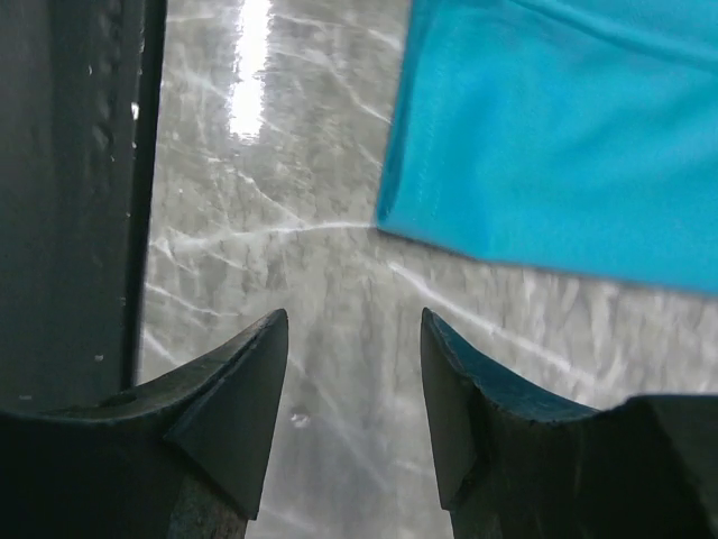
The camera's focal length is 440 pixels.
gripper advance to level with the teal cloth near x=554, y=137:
83 millimetres
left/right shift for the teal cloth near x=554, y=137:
85 millimetres right
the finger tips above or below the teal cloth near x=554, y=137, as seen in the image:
below
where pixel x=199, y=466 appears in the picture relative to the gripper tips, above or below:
below
